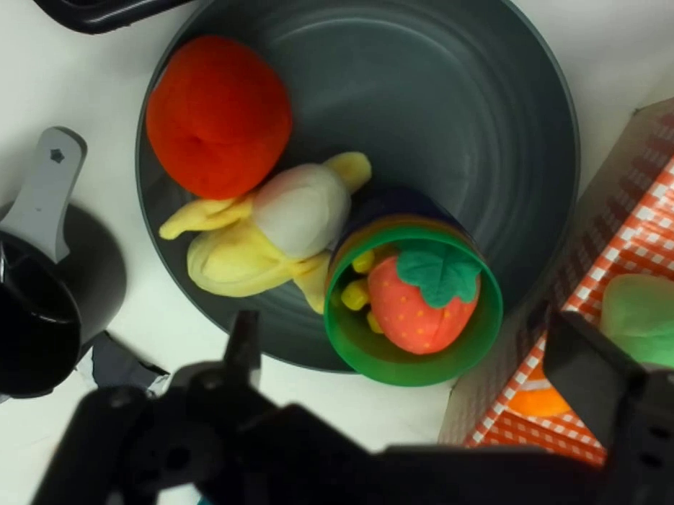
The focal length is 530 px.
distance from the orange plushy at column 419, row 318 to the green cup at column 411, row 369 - 4.1 centimetres.
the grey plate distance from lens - 29.5 centimetres.
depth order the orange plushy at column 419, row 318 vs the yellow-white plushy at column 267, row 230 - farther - The yellow-white plushy.
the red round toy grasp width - 7.1 centimetres.
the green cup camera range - 25.7 centimetres.
